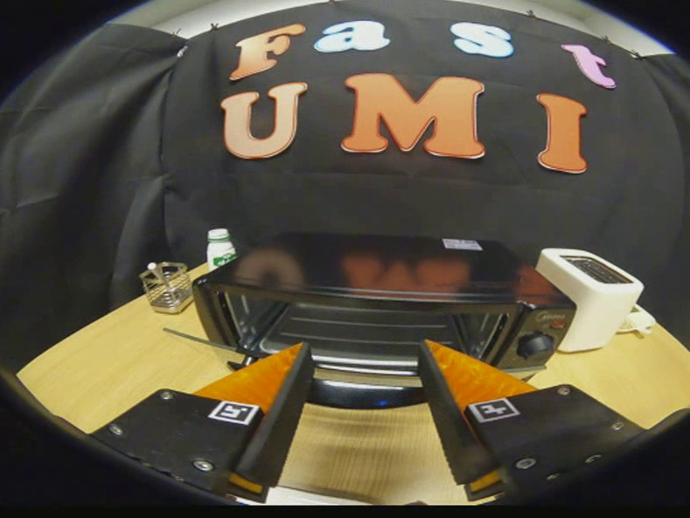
Determine whether the spot at (303, 67) or the spot at (441, 384) is closer to the camera. Answer in a sentence. -> From the camera's viewpoint, the closer of the spot at (303, 67) and the spot at (441, 384) is the spot at (441, 384).
What is the depth value of the spot at (125, 223)? Answer in a sentence. -> The range from the camera to the spot at (125, 223) is 78.6 cm.
What's the front-to-back distance from the spot at (426, 269) to the spot at (455, 55), relative to the camera? Answer in a sentence. -> Subtracting the depth of the spot at (426, 269) from that of the spot at (455, 55) gives 19.6 cm.
The spot at (340, 66) and the spot at (147, 353): which is further from the camera? Answer in a sentence. -> In this photo, of the spot at (340, 66) and the spot at (147, 353), the more distant one is the spot at (340, 66).
Please compute the straight-line distance between the spot at (125, 223) and the spot at (340, 66). Answer in a sentence. -> The segment joining the spot at (125, 223) and the spot at (340, 66) has a length of 89.3 cm.
